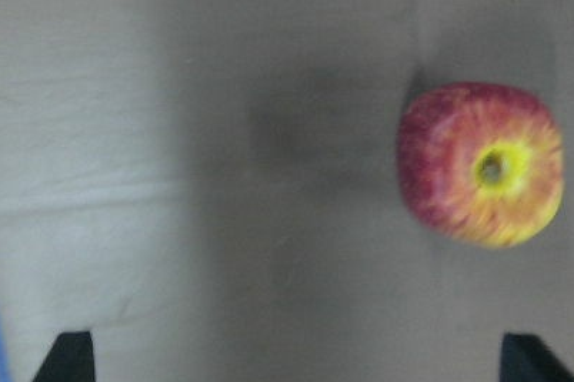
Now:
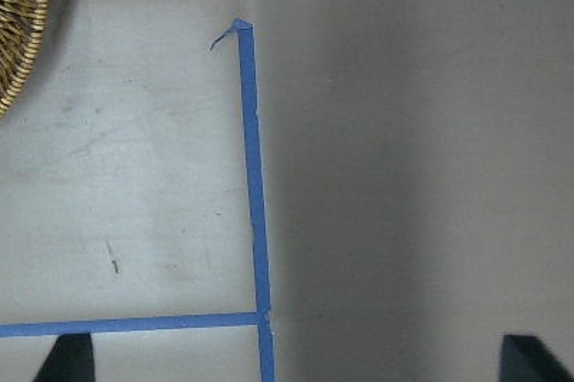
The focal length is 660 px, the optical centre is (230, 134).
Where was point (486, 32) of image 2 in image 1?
[267, 271]
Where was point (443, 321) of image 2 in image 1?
out of view
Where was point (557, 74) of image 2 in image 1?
[360, 317]
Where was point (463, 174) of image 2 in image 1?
out of view
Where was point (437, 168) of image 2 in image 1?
out of view
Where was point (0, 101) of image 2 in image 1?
out of view
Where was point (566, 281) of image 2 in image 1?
out of view
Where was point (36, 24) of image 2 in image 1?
out of view
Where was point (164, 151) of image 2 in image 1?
out of view
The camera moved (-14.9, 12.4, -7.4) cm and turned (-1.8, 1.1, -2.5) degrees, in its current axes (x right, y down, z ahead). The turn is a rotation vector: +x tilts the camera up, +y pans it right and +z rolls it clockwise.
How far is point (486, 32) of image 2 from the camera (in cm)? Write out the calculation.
Match in image 1: (267, 271)
Lens distortion: small
Without the rotation = (267, 271) rotated by (1.8, -1.1, 2.5) degrees = (249, 251)
Parallax in x = 249 − 486 = -237 px
Pixels from centre = 249 − 230 = 19 px
Depth = (focal length × move right − pixels from centre × move ahead) ÷ parallax = (660 × (-14.9) − 19 × (-7.4)) ÷ (-237) = (-9834 − (-140.6)) ÷ (-237) = -9693.4 ÷ (-237) = 40.9 cm
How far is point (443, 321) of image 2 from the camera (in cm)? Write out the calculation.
Match in image 1: out of view, so can't triangulate
Depth ≈ 45.2 cm
